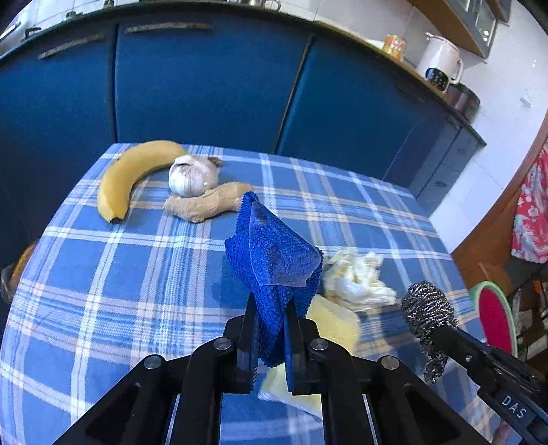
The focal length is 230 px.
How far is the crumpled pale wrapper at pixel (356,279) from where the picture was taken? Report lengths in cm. 15.9 cm.
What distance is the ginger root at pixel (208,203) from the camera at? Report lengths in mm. 210 mm.
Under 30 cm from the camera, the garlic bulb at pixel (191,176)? Yes.
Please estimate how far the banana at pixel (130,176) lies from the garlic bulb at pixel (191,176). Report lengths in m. 0.072 m.
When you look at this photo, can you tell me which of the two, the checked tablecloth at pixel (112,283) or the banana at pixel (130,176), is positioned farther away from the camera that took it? The banana.
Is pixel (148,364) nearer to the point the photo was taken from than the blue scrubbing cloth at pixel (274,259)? Yes.
